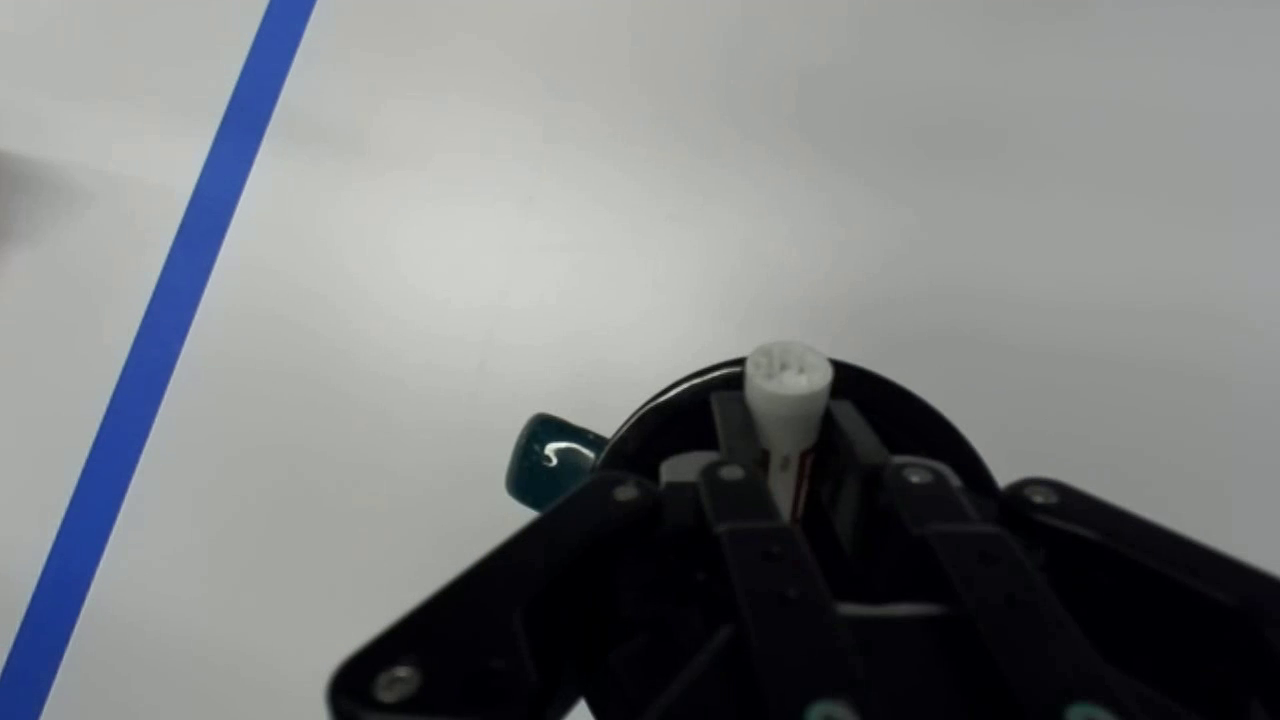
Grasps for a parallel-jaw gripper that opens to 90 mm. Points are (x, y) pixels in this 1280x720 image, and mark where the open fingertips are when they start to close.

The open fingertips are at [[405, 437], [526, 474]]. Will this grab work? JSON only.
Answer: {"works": false, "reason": "finger_hits_object"}

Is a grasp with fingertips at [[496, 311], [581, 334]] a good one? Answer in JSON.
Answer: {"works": false, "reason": "misses"}

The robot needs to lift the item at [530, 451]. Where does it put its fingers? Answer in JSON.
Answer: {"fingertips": [[507, 443], [595, 469]]}

